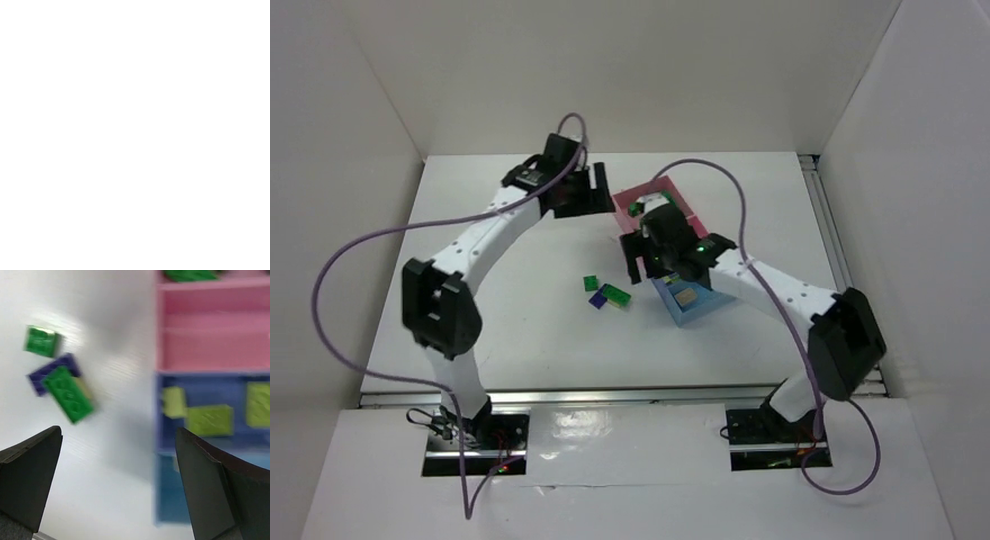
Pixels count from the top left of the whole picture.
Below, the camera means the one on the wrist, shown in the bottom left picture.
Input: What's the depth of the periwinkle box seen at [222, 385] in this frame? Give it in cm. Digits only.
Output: 26.3
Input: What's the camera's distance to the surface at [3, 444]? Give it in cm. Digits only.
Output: 29.7
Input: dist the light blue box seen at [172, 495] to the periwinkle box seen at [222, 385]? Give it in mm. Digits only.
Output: 145
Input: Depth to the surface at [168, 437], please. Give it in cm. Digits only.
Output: 25.3
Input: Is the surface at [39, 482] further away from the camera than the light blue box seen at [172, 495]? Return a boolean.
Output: False
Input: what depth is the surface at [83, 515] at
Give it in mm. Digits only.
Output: 301
